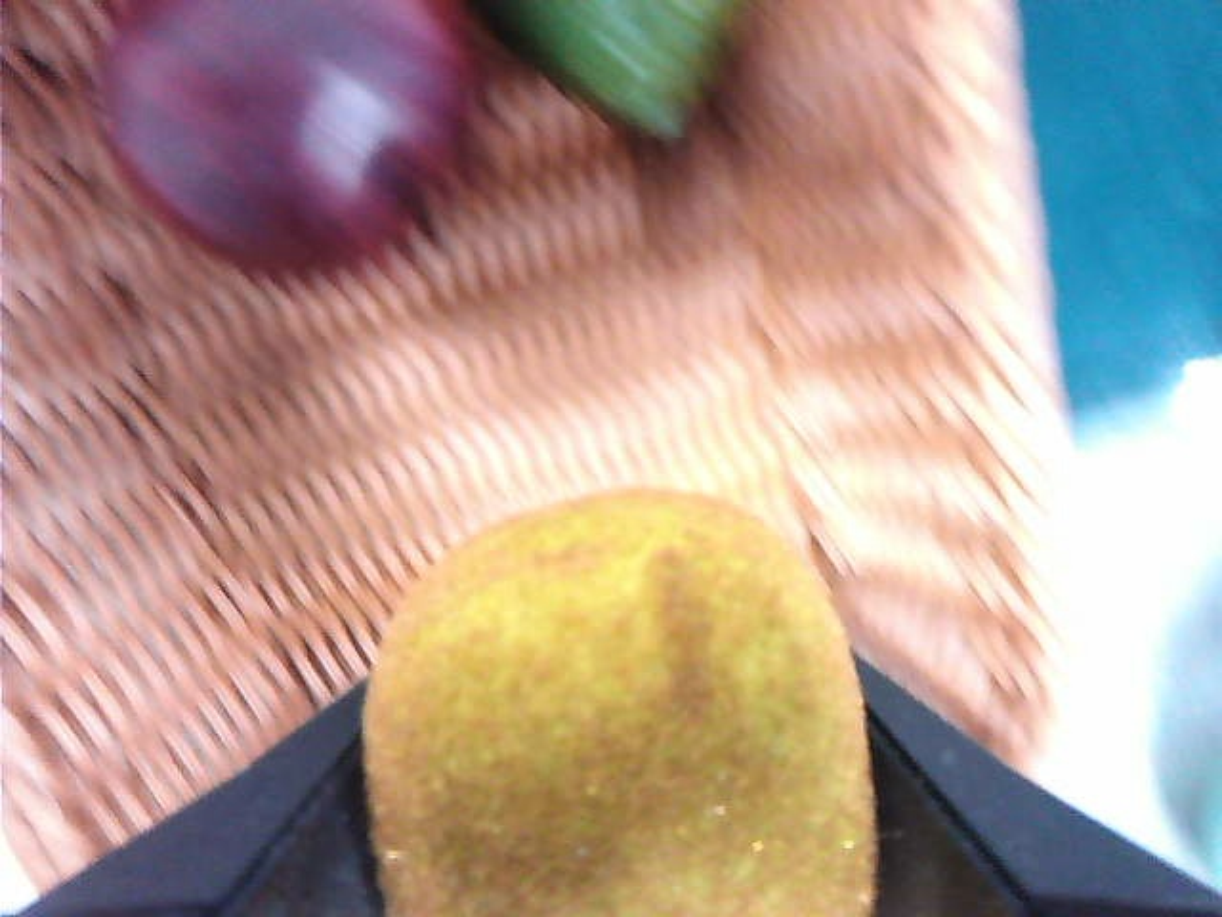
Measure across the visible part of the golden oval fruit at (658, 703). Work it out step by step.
True size ≈ 5.2 cm
Opposite edges: (367, 703), (862, 703)
Size in pixels = 862 - 367 = 495 px
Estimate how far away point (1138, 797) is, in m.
0.249
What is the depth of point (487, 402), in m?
0.198
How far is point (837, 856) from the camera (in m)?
0.083
